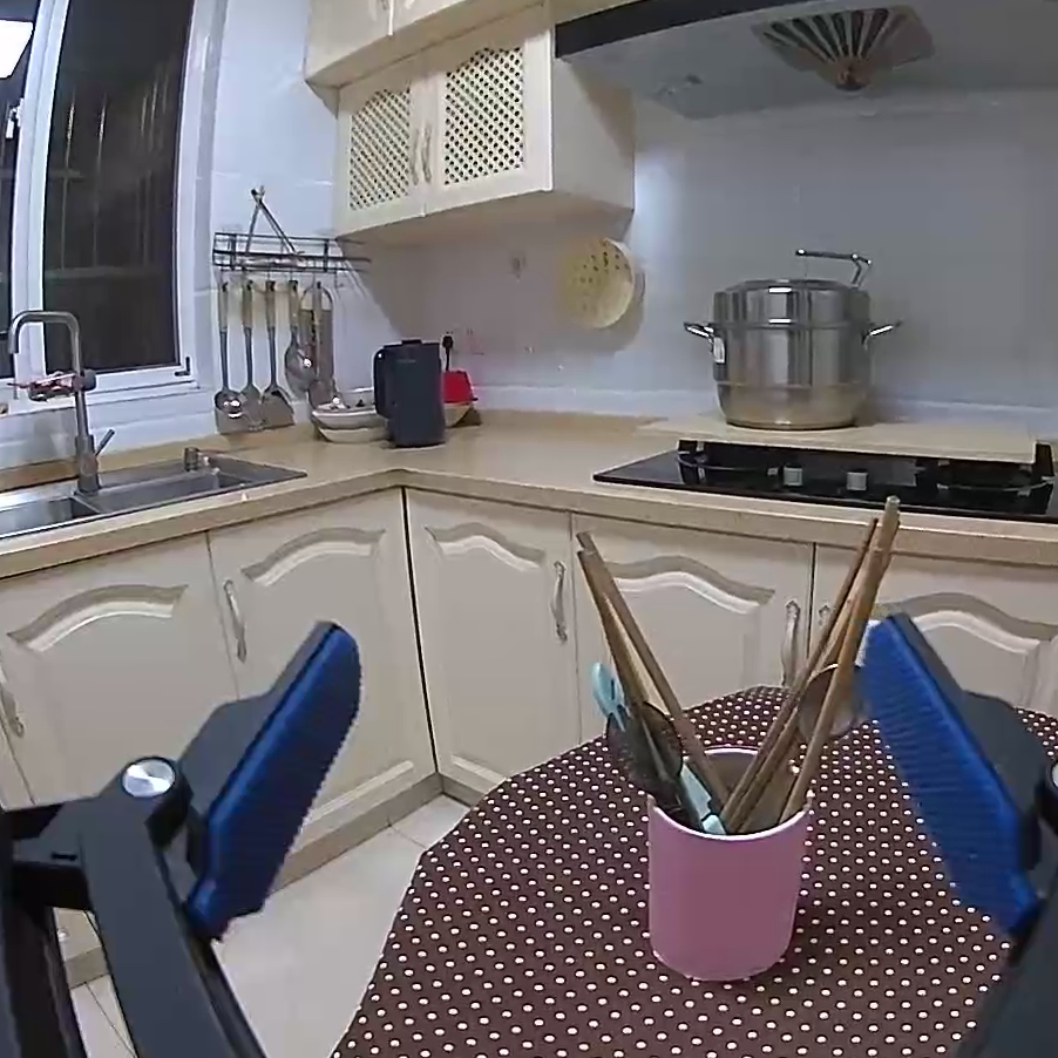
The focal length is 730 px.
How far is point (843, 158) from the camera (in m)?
1.36
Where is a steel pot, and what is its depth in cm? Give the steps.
Pixel: (788, 341)
Edge pixels: (716, 387), (870, 316)
Span in the image = √((870 − 716)² + (387 − 316)²) = 170 px
True span ≈ 28.5 cm
Depth = focal length × true span ÷ span in the image = 730 × 28.5 ÷ 170 = 122.4 cm
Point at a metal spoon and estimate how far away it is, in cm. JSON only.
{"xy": [228, 405], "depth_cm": 155.6}
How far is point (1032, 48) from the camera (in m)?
0.97
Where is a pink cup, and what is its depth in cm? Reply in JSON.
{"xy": [723, 897], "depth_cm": 28.6}
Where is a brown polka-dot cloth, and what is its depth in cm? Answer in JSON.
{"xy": [521, 1029], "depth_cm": 26.2}
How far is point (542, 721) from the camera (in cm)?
124.3
